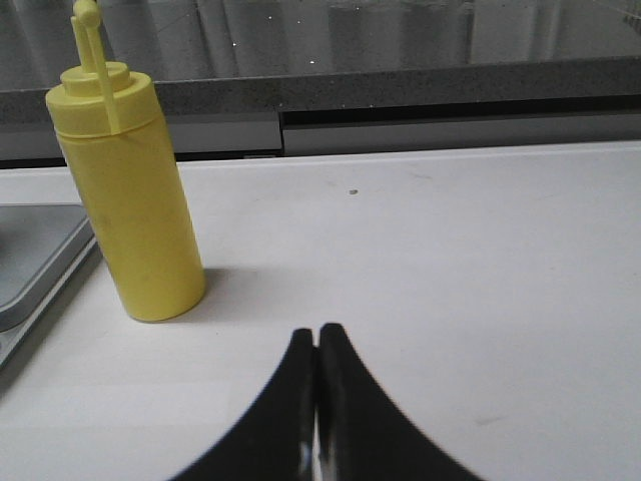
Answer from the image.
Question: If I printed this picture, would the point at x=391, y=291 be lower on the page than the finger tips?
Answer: no

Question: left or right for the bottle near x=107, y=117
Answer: left

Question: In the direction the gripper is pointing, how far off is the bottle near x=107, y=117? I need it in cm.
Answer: 17.8

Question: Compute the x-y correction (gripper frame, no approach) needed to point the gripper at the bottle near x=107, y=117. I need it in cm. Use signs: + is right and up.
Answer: -12.0, 3.2

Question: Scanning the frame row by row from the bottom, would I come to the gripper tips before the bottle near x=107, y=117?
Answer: yes

